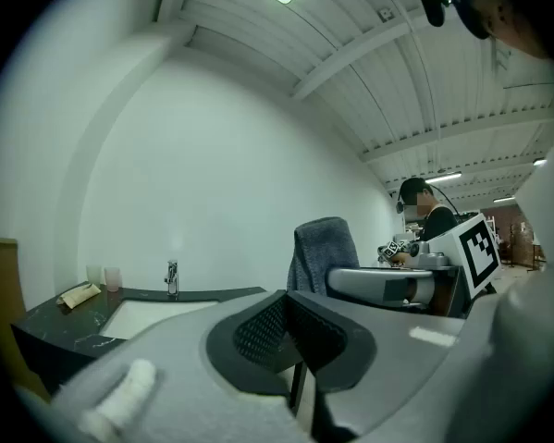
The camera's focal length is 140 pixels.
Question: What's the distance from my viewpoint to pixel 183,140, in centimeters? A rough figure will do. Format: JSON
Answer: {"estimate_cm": 68}

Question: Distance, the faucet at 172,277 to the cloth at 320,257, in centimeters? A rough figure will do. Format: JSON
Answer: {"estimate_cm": 68}

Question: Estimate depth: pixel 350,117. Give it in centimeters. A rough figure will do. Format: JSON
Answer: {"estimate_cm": 159}

